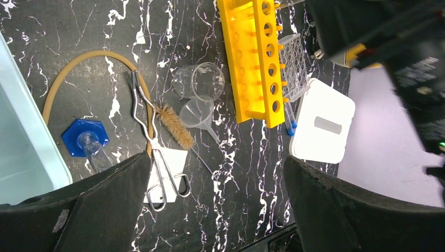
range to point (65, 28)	10.9 inches
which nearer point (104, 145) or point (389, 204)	point (389, 204)
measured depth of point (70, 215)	2.7 inches
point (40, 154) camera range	6.6 inches
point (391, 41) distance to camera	7.9 inches
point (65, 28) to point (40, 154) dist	7.5 inches
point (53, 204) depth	2.5 inches
